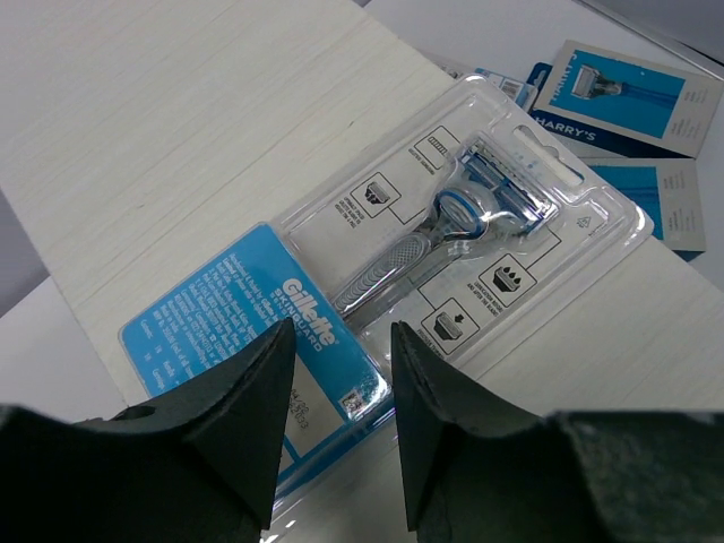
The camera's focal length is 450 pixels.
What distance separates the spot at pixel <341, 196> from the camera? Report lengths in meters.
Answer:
0.191 meters
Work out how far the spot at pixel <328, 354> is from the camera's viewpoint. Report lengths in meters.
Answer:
0.147 meters
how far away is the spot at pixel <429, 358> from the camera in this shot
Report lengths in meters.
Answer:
0.107 meters
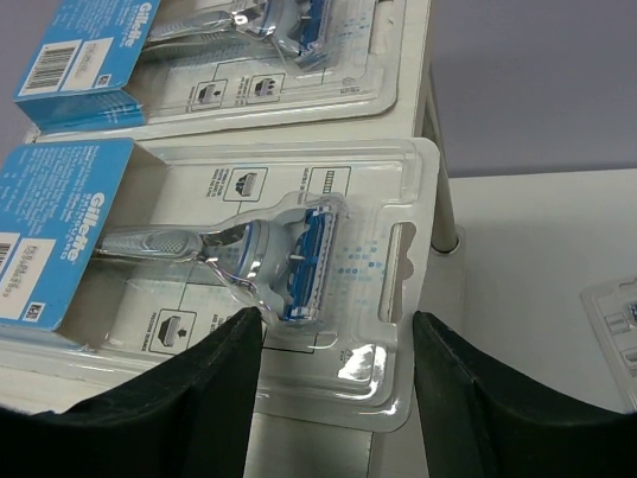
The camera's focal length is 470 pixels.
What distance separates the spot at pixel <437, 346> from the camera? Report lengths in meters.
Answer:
0.105 meters
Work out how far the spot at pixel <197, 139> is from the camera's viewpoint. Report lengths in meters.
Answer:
0.206 meters
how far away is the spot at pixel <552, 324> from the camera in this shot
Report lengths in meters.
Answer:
0.446 meters
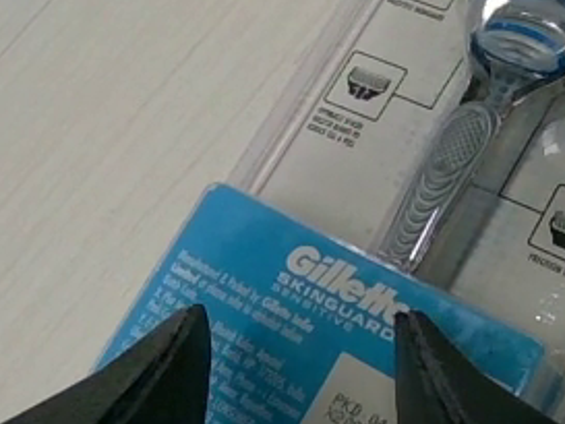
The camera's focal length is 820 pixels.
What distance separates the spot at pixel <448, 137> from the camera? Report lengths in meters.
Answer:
0.170 meters
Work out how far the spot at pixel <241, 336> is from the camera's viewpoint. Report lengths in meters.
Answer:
0.164 meters
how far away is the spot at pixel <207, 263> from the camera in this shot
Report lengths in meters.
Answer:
0.172 meters
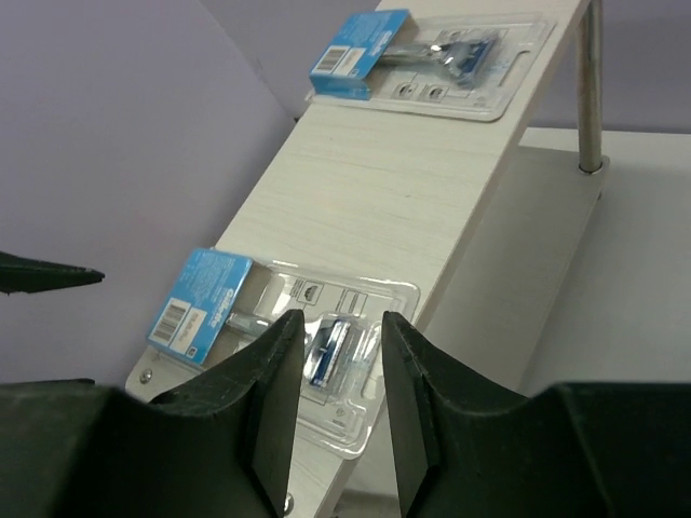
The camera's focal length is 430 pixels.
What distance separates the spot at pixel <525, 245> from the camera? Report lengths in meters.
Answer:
0.534 meters
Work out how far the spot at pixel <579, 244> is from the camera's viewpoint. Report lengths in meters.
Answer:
0.568 meters
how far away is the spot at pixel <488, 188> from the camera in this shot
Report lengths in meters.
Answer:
0.269 meters
